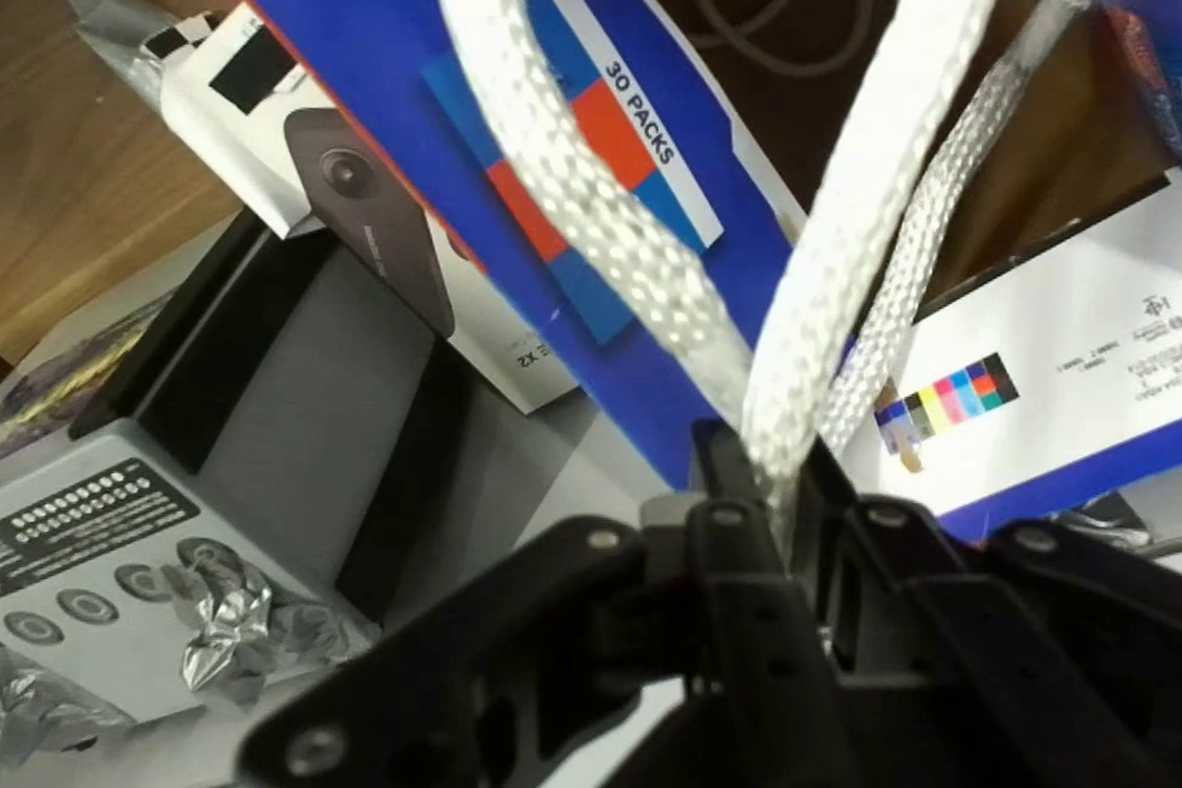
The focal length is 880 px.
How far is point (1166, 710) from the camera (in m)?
0.10
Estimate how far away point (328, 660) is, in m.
0.36
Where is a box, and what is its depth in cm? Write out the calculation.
Location: (247, 110)
Edges: (193, 48), (512, 402)
Size in pixels = sqrt((512 - 193)^2 + (402 - 48)^2) = 477 px
Real size ≈ 21.9 cm
Distance from the camera = focal length * real size / size in pixels = 880 * 21.9 / 477 = 40.4 cm
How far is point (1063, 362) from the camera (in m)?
0.25
